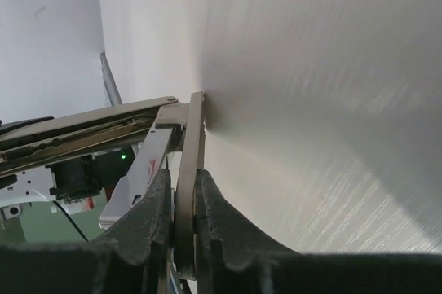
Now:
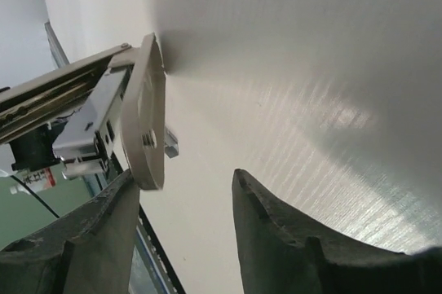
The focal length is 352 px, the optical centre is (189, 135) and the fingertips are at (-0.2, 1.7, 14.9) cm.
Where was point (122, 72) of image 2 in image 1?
[169, 131]
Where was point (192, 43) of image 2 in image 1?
[235, 107]
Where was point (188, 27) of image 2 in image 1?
[233, 90]
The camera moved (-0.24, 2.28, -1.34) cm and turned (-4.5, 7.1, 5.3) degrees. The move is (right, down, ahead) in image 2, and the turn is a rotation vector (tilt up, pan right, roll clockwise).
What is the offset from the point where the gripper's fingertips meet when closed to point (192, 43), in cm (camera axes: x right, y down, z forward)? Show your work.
In image 1: (235, 107)
Lens distortion: small
With the camera's turn undone = (235, 107) rotated by (4.5, -7.1, -5.3) degrees = (187, 77)
Disparity in y = 77 - 43 = 34 px
Pixels from centre = 77 - 135 = -58 px
Depth = (focal length · move down - pixels from centre · move ahead) / disparity = (352 · 2.28 - (-58) · (-1.34)) / 34 = (802.56 - 77.72) / 34 = 724.84 / 34 = 21.3 cm
Right of the camera = (x - centre x) · depth / focal length = (192 - 189) · 21.3 / 352 = 0.2 cm
Down from the camera = (y - centre y) · depth / focal length = (43 - 135) · 21.3 / 352 = -5.6 cm
Offset = (right, down, depth) - fingertips = (0.2, -5.6, 21.3) - (-0.2, 1.7, 14.9) = (0.4, -7.3, 6.4) cm
Between the fingers? no
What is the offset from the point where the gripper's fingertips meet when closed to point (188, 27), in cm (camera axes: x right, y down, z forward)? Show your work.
In image 1: (233, 90)
Lens distortion: small
With the camera's turn undone = (233, 90) rotated by (4.5, -7.1, -5.3) degrees = (184, 60)
Disparity in y = 60 - 27 = 33 px
Pixels from centre = 60 - 135 = -75 px
Depth = (focal length · move down - pixels from centre · move ahead) / disparity = (352 · 2.28 - (-75) · (-1.34)) / 33 = (802.56 - 100.5) / 33 = 702.06 / 33 = 21.3 cm
Right of the camera = (x - centre x) · depth / focal length = (188 - 189) · 21.3 / 352 = -0.1 cm
Down from the camera = (y - centre y) · depth / focal length = (27 - 135) · 21.3 / 352 = -6.5 cm
Offset = (right, down, depth) - fingertips = (-0.1, -6.5, 21.3) - (-0.2, 1.7, 14.9) = (0.1, -8.2, 6.4) cm
Between the fingers? no
